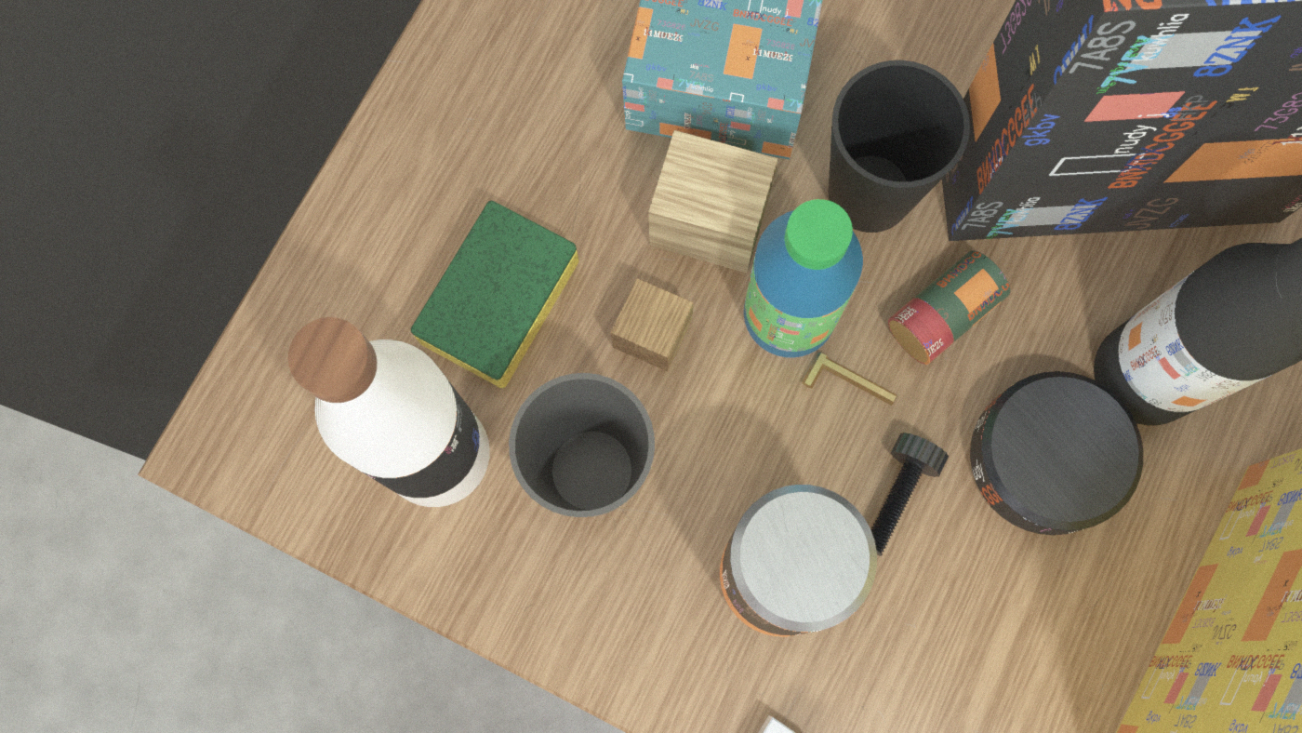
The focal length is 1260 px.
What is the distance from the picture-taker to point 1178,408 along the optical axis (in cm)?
65.4

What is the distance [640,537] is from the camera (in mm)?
689

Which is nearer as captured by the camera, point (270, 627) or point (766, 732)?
point (766, 732)

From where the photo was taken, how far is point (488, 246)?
69.8 centimetres

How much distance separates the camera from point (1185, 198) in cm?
67.6

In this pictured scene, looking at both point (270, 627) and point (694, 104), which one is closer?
point (694, 104)

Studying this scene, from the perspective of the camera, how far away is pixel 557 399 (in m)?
0.635

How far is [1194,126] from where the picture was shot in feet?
1.900

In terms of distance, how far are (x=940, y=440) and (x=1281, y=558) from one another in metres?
0.181

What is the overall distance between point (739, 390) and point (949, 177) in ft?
0.557

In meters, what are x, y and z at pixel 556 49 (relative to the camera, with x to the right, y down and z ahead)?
(-0.057, -0.190, 0.755)

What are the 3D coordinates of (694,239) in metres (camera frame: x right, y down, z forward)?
(0.024, -0.070, 0.693)

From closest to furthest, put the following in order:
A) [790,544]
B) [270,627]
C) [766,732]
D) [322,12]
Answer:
1. [790,544]
2. [766,732]
3. [322,12]
4. [270,627]

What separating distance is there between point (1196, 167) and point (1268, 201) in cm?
8.5

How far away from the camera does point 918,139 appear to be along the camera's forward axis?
69.5cm

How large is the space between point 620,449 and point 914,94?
0.811 feet

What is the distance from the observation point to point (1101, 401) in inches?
26.29
